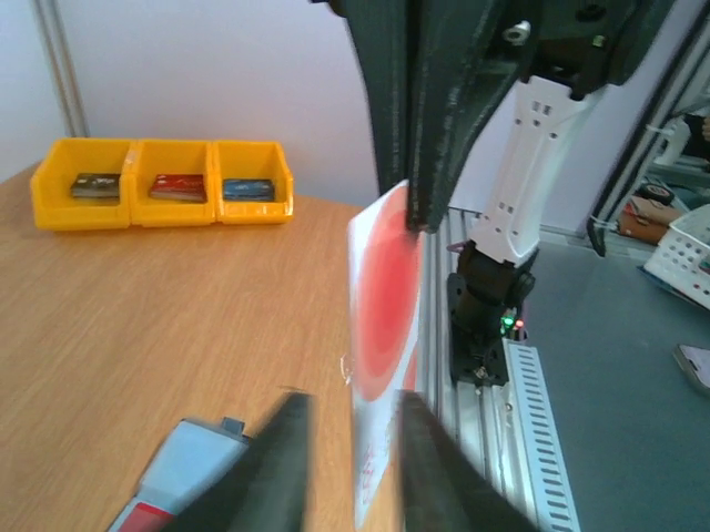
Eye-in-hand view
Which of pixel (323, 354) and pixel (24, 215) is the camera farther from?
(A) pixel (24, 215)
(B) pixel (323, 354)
(A)
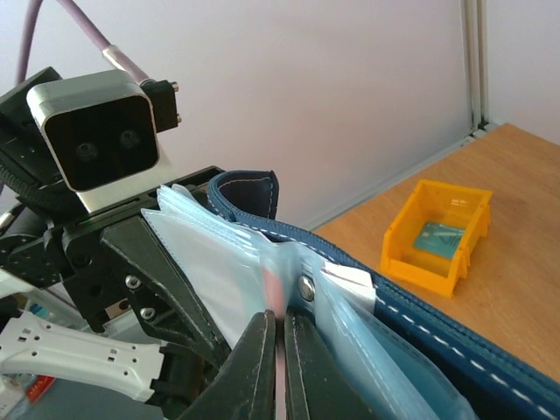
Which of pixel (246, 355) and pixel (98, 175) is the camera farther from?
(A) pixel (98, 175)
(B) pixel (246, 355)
(A)
